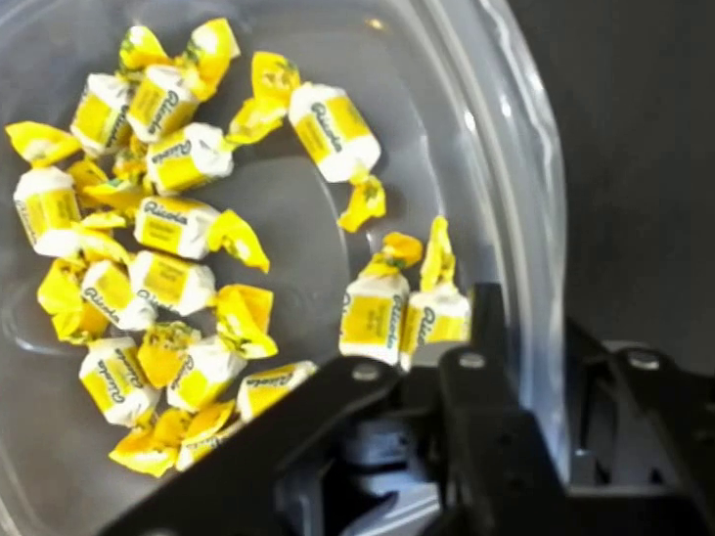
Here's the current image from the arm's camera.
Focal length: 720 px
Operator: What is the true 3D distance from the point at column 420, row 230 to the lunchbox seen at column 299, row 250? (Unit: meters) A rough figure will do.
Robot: The vector from the point at column 420, row 230 to the lunchbox seen at column 299, row 250 has a length of 0.04m.
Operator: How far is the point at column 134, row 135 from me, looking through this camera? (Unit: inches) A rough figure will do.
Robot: The range from the camera to the point at column 134, row 135 is 9in.
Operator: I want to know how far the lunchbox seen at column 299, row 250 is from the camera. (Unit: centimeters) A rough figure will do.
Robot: Looking through the camera, the lunchbox seen at column 299, row 250 is about 22cm away.
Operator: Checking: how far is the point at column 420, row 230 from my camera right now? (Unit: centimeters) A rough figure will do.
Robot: The estimated depth of the point at column 420, row 230 from the camera is 21cm.
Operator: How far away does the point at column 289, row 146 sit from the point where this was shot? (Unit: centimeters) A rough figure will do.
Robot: The camera sees the point at column 289, row 146 at a depth of 22cm.
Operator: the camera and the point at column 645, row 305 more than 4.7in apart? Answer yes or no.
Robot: Yes
